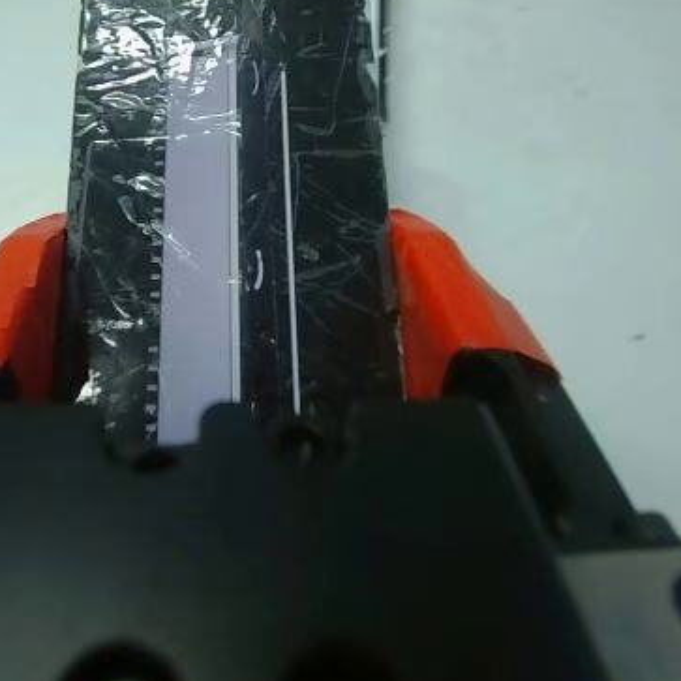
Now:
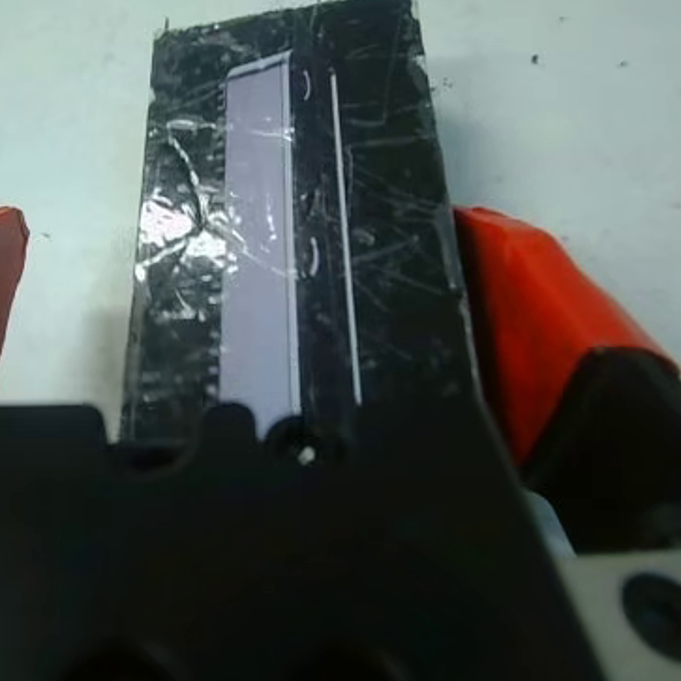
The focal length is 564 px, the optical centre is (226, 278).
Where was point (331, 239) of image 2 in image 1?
moved
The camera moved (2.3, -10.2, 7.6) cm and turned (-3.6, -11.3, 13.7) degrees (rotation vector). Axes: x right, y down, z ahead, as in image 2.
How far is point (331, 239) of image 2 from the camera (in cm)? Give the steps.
In image 1: it moved, so can't triangulate
Estimated depth ≈ 9.4 cm
